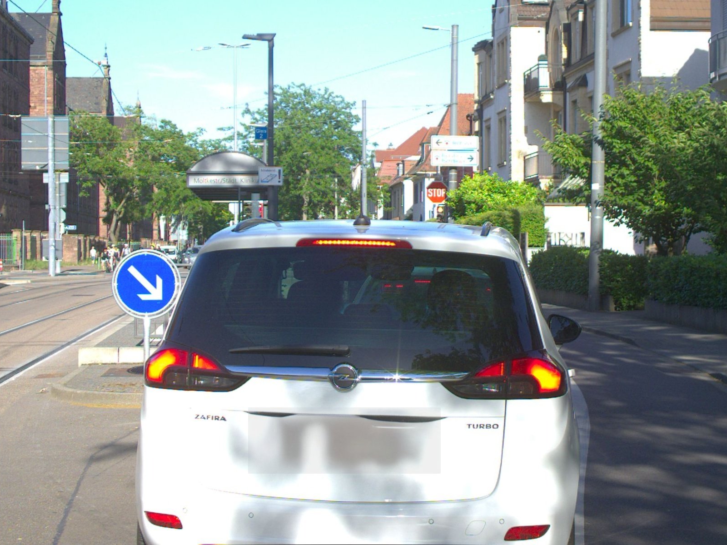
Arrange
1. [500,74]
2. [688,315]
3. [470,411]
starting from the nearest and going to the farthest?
[470,411] → [688,315] → [500,74]

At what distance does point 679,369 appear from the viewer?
66.3 ft

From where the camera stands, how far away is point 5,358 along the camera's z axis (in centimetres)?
2051

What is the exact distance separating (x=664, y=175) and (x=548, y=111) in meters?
33.2

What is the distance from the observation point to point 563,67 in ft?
218

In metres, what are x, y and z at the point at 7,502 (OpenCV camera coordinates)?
(-2.10, 1.35, 9.18)

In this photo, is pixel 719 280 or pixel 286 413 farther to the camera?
pixel 719 280

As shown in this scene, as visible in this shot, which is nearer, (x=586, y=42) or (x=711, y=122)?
(x=711, y=122)

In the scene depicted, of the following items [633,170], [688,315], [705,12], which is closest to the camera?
[688,315]

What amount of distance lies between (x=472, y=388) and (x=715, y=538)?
10.8ft

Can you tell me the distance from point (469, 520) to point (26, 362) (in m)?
15.0

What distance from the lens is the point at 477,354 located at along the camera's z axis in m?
5.89

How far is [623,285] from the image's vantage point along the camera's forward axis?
113 feet

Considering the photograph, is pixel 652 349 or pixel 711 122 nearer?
pixel 652 349

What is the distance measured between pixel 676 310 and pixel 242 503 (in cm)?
2484

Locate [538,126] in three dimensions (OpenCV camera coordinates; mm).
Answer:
(7491, -6224, 66920)

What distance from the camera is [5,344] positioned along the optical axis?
23897mm

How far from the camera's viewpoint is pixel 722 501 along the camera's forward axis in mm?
9891

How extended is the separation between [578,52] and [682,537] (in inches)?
2229

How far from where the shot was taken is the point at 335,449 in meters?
5.92

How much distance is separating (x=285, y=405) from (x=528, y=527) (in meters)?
1.01

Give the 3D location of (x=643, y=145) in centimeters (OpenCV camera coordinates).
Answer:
(618, -279, 3444)

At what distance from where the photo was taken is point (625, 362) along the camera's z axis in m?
21.1
